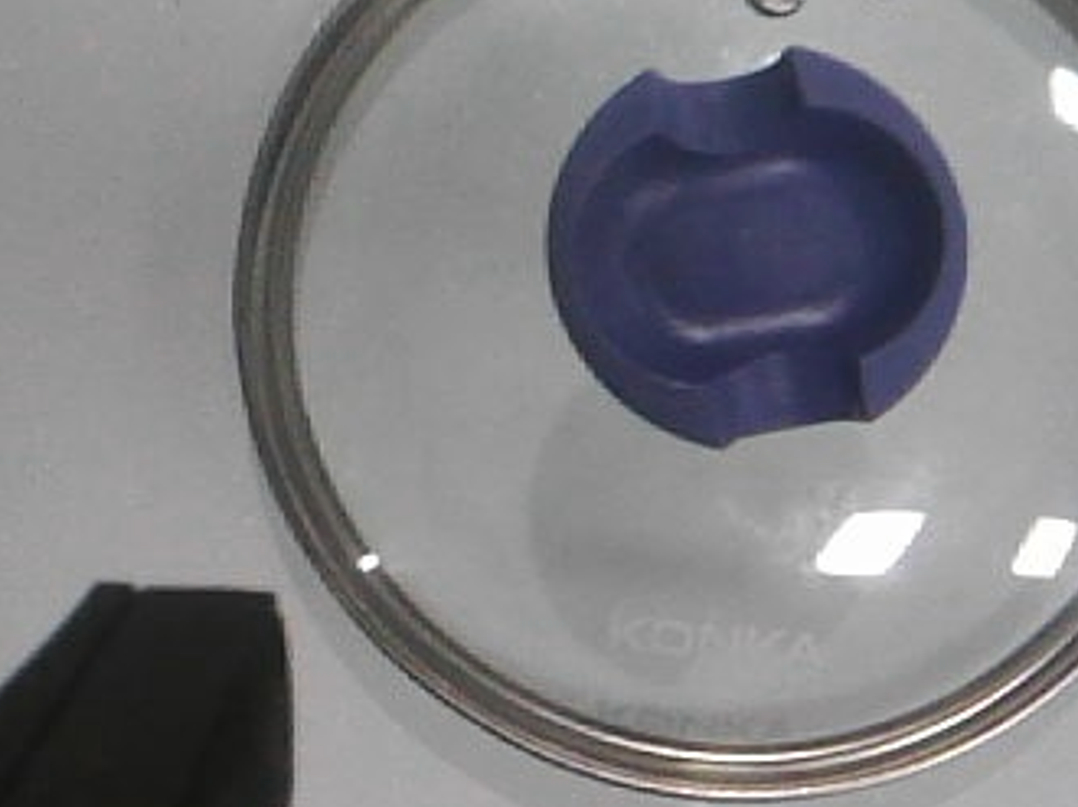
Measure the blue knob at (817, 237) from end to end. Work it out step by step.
Physical span ~ 5.9 cm
Edge pixels: (554, 280), (960, 215)
Span in the image = sqrt((960 - 554)**2 + (280 - 215)**2) = 411 px
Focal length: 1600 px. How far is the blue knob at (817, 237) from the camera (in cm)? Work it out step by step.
Depth = focal length * physical span / span in the image = 1600 * 5.9 / 411 = 23.0 cm
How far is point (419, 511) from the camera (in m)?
0.276
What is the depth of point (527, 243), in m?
0.283
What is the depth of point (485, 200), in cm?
28.4
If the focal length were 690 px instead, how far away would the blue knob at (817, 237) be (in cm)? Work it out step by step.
Depth = focal length * physical span / span in the image = 690 * 5.9 / 411 = 9.9 cm
